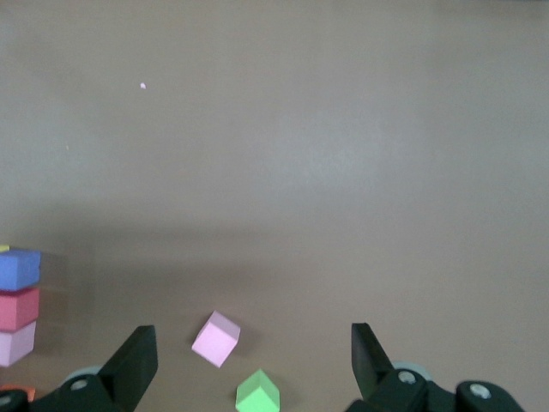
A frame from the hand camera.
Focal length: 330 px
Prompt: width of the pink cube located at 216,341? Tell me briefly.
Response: Maybe 0.065 m.

